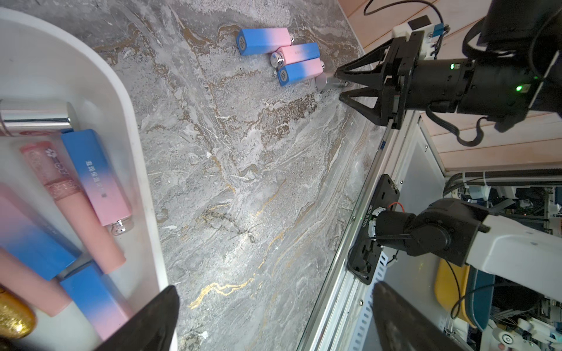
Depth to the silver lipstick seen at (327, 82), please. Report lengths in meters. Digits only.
0.305
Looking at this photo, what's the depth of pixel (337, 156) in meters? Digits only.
0.336
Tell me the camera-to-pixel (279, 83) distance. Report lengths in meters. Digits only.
0.270
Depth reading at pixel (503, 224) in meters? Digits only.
0.237
